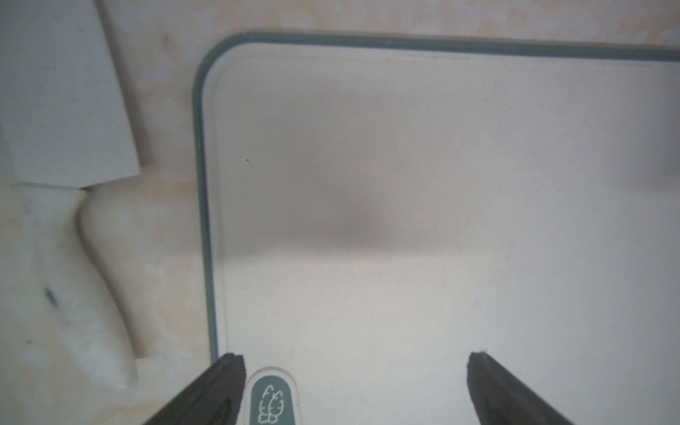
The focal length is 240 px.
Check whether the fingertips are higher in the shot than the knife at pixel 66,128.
no
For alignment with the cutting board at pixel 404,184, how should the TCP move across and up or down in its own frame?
39 millimeters to the right; 37 millimeters up
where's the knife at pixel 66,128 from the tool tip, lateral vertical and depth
152 millimeters to the left; 69 millimeters up; 75 millimeters forward
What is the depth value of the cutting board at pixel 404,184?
150 millimeters
